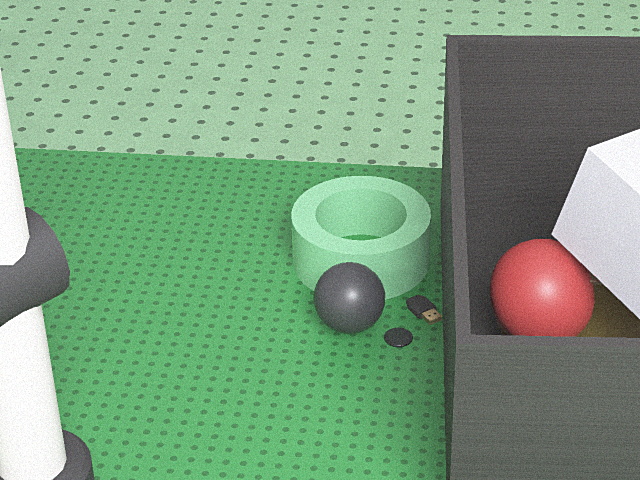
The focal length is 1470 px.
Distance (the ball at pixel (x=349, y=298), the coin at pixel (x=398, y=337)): 5.8 centimetres
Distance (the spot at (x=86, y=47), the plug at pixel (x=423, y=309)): 216.3 centimetres
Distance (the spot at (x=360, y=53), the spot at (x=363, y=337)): 205.1 centimetres
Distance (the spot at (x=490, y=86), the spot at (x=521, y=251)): 19.1 centimetres
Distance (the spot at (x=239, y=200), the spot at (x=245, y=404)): 27.5 centimetres
